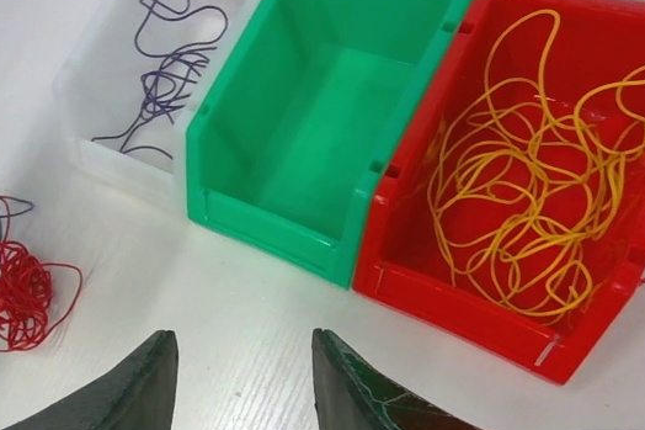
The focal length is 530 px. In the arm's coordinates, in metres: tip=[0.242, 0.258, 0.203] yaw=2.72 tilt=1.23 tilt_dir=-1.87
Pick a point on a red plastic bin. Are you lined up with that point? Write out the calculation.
Red plastic bin: at (620, 36)
Where the gripper would land if lowered straight down: (348, 401)
Error right in the picture ≈ 0.158 m
Error up in the picture ≈ 0.165 m
Picture right, in the arm's axes = (cos(yaw), sin(yaw)) = (cos(2.72), sin(2.72)) = (-0.912, 0.409)
Picture up, in the arm's axes = (-sin(yaw), cos(yaw)) = (-0.409, -0.912)
Move = error right * picture right + error up * picture up = 0.158 * (-0.912, 0.409) + 0.165 * (-0.409, -0.912) = (-0.212, -0.086) m
Goal = tip + move = (0.242, 0.258) + (-0.212, -0.086) = (0.030, 0.172) m
Length of the move = sqrt((-0.212)^2 + (-0.086)^2) = 0.229 m
Lined up (within 0.02 m)? 0.229 >= 0.02, so no
